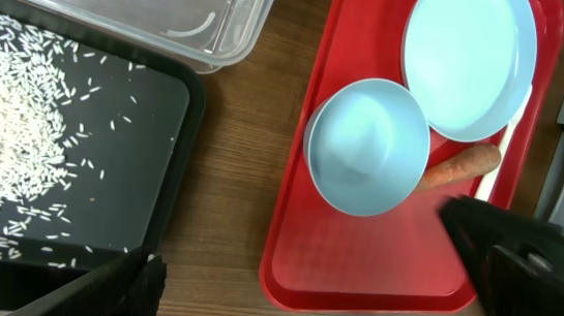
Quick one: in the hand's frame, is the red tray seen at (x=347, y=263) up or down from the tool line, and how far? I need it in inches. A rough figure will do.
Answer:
8 inches down
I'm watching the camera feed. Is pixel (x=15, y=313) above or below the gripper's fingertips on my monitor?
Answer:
below
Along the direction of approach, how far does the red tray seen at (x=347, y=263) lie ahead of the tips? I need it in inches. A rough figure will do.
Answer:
approx. 7 inches
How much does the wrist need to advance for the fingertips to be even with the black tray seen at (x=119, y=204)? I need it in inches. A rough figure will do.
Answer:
approx. 5 inches
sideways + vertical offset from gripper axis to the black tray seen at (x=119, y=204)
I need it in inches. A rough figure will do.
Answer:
6 inches to the left / 3 inches down
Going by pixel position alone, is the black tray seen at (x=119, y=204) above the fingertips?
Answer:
yes
